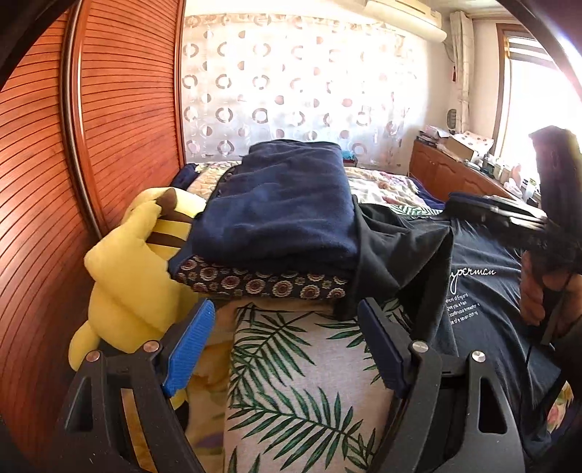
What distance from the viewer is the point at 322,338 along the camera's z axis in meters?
0.188

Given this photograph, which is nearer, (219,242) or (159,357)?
(159,357)

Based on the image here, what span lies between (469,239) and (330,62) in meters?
1.834

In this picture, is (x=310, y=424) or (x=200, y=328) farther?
(x=310, y=424)

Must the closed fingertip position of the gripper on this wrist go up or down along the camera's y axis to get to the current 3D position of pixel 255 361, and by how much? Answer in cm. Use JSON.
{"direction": "down", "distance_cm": 6.0}

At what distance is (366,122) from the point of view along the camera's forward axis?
1.712 meters

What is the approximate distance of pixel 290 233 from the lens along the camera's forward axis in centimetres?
17.0

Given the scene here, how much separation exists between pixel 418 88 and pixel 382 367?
240.2cm

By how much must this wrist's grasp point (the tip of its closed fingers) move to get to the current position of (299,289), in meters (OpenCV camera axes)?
(0.011, 0.000, 0.047)

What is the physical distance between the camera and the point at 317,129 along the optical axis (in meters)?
1.771

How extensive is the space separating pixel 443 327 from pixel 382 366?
7.44 inches

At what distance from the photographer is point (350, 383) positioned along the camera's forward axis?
0.154 m

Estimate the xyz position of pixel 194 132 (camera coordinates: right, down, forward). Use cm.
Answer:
(-79.1, -97.9, 166.4)

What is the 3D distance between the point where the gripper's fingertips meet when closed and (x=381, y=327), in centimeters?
6.1

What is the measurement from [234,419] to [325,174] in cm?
24.9

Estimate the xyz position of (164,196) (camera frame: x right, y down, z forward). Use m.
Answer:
(-0.238, -0.097, 0.392)

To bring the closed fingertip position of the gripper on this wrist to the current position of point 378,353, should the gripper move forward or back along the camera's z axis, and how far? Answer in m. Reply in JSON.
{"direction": "back", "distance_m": 0.050}

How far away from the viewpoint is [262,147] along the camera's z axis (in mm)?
325

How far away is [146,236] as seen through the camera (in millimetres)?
326

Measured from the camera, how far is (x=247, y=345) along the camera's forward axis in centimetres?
17.9

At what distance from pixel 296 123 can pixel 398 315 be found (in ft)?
6.183

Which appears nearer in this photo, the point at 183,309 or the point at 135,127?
the point at 183,309

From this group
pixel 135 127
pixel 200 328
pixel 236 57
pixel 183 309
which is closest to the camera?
pixel 200 328

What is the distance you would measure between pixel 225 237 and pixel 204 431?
35.4 cm

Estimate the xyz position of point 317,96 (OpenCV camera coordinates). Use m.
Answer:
(0.264, -1.254, 1.587)

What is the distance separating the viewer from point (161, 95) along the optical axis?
669mm

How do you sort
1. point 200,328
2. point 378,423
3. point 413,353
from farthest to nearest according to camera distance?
point 378,423
point 200,328
point 413,353
